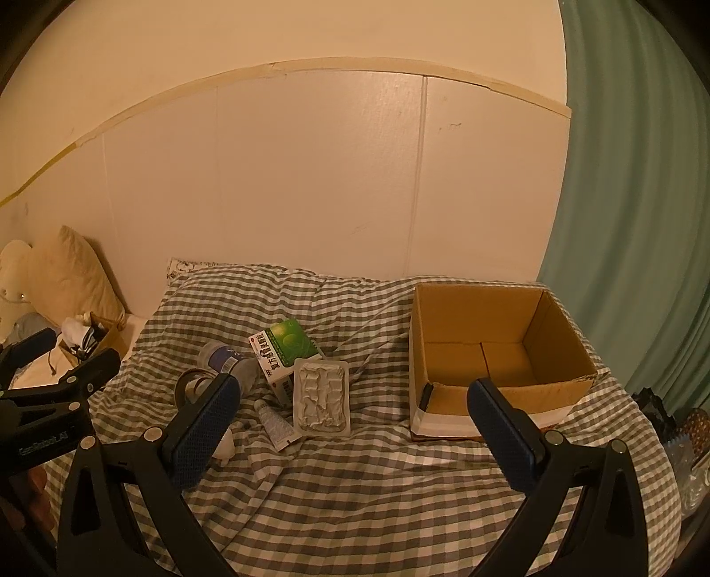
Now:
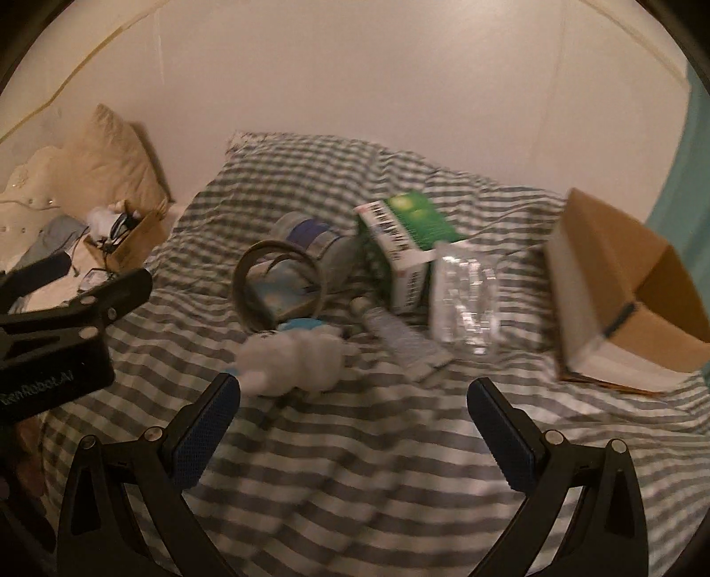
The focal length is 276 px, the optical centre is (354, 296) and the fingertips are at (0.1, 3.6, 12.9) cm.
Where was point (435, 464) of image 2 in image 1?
[284, 497]
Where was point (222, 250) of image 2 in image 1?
[168, 368]
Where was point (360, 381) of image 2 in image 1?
[245, 453]
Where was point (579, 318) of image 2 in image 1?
[412, 395]
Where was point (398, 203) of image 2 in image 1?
[276, 331]
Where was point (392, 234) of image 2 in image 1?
[269, 357]
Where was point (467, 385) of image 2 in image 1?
[315, 452]
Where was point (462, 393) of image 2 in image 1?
[308, 457]
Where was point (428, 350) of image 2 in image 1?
[288, 433]
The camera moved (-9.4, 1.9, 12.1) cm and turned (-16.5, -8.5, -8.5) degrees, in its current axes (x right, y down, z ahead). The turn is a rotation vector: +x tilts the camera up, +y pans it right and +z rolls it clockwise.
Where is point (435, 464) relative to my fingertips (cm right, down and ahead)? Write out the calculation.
Match in image 1: (284, 497)
Lens distortion: too large to triangulate
Estimated depth: about 12.1 cm
Right of the camera: about 4.3 cm
Down from the camera: about 8.9 cm
Offset = (right, down, depth) - fingertips = (4.3, 8.9, 12.1) - (0.1, 3.6, 12.9) = (4.2, 5.3, -0.8) cm
Would closing now pinch that exact spot? no
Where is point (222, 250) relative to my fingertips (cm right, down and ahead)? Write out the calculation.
Match in image 1: (168, 368)
Lens distortion: too large to triangulate
Estimated depth: about 30.5 cm
Right of the camera: about -16.2 cm
Down from the camera: about -5.7 cm
Offset = (right, down, depth) - fingertips = (-16.2, -5.7, 30.5) - (0.1, 3.6, 12.9) = (-16.3, -9.3, 17.6) cm
Would closing now pinch that exact spot? no
